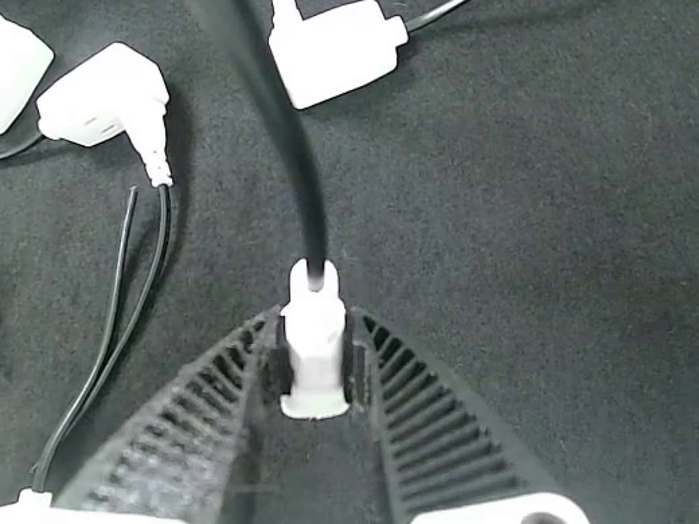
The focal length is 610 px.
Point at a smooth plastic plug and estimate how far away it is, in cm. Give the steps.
Position in the image: (315, 315)
Opposite edges: (286, 339), (342, 339)
Apparent span = 342 - 286 = 56 px
True span ≈ 1.1 cm
Distance = focal length * true span / apparent span = 610 * 1.1 / 56 = 12.0 cm
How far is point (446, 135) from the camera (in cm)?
25.5
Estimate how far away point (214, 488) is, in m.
0.084
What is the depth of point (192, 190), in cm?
26.8
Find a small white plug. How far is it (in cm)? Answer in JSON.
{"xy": [338, 50], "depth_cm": 25.1}
